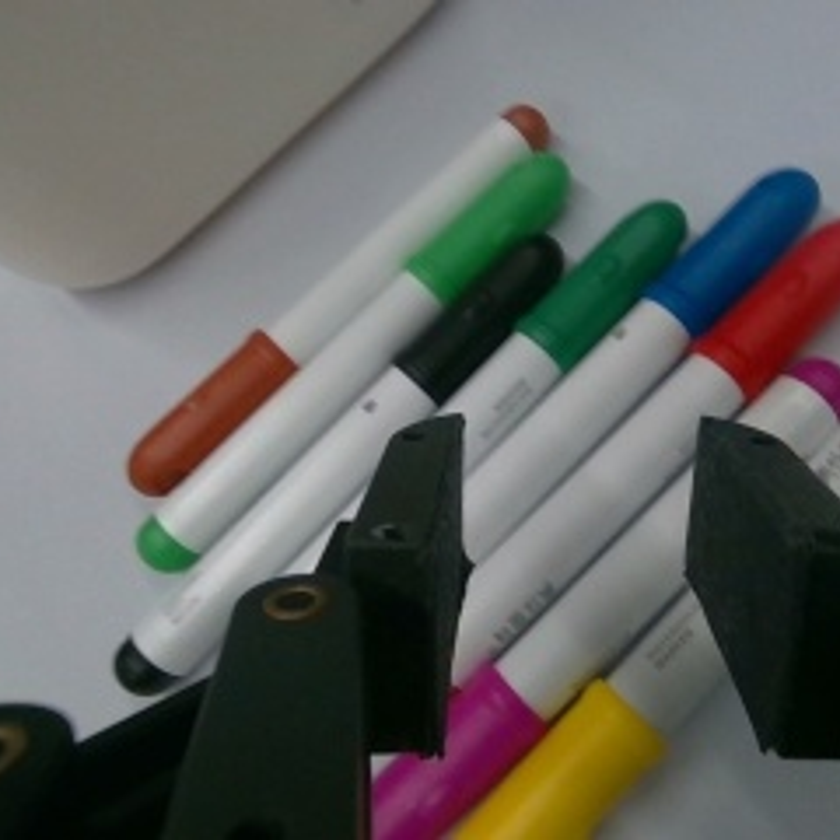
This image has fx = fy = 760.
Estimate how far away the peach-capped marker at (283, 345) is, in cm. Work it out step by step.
True size ≈ 13.2 cm
Edges: (133, 484), (537, 111)
Size in pixels = √((537 - 133)² + (484 - 111)²) = 550 px
Distance from the camera = focal length · true size / size in pixels = 760 · 13.2 / 550 = 18.2 cm
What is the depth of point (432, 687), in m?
0.077
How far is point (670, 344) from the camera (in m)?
0.158
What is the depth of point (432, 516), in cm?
7.9
